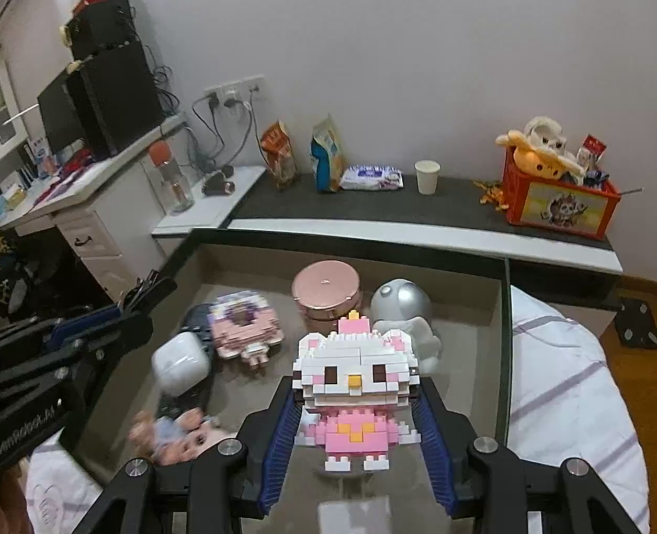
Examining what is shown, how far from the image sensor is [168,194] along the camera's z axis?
3.253 feet

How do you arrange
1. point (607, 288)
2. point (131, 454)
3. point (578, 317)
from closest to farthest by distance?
point (131, 454) < point (607, 288) < point (578, 317)

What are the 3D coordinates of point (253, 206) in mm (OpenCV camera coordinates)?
(-248, -204, 1038)

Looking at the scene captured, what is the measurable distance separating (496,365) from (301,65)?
1.018 m

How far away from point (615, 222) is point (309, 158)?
1.184 m

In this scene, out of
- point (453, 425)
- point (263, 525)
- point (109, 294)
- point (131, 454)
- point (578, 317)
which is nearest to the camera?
point (453, 425)

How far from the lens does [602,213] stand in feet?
2.123

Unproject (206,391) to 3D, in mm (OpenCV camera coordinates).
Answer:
(-92, 88, 213)

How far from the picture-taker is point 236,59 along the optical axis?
2.974 ft

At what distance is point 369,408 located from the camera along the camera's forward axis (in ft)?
0.313

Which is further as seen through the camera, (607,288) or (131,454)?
(607,288)

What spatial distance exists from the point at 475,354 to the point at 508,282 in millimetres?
61

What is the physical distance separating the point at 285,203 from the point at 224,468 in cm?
98.9

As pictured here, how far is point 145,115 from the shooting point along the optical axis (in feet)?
3.057

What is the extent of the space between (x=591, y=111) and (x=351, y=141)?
809 mm

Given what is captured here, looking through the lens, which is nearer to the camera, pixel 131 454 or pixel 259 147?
pixel 131 454

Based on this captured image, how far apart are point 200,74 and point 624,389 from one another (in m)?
1.881

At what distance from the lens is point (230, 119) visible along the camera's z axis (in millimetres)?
1055

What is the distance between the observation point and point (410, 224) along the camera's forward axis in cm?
84.2

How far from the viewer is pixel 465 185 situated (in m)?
0.961

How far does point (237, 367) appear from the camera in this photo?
23.9 centimetres

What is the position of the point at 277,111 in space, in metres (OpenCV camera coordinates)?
(-0.182, -0.538, 1.018)

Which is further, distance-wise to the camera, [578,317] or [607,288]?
[578,317]
